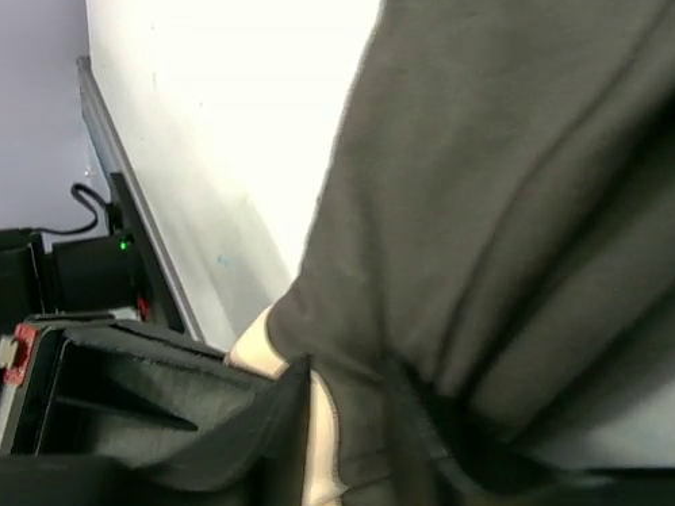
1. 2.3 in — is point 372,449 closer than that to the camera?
no
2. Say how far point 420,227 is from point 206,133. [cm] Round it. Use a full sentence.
The distance of point 420,227 from point 206,133 is about 18 cm.
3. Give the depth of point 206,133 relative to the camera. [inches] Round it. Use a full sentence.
The distance between the lens and point 206,133 is 11 in.
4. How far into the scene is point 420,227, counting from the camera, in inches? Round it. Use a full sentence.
Point 420,227 is at a depth of 5 in.
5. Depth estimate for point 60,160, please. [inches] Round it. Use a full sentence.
The camera sees point 60,160 at a depth of 27 in.
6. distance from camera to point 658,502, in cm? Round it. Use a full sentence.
Along the camera's viewing axis, point 658,502 is 3 cm out.
